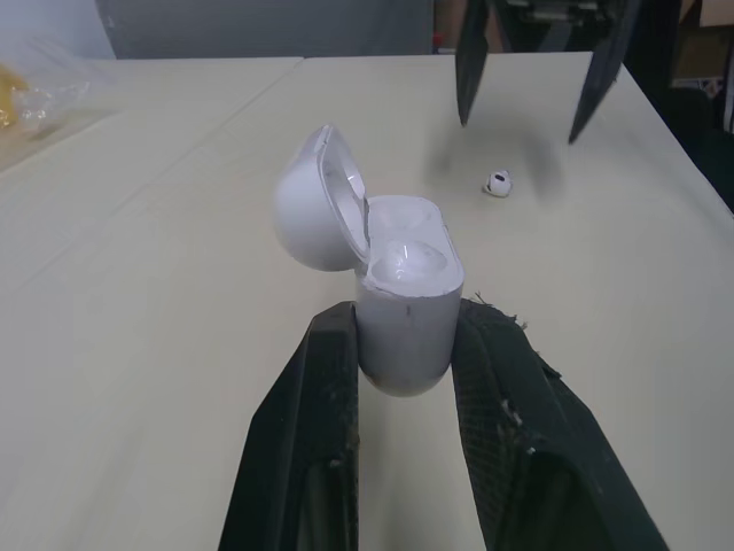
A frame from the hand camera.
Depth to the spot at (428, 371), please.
0.088 m.
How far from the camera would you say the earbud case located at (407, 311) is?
About 0.078 m from the camera.
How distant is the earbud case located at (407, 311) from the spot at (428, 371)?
They're about 0.016 m apart.
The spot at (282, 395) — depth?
The depth is 0.068 m.
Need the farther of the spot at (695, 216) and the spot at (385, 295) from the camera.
My answer is the spot at (695, 216).
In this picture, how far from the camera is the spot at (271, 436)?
0.063 m from the camera.
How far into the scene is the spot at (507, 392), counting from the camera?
Maybe 0.065 m.
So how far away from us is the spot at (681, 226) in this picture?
Estimated at 0.266 m.
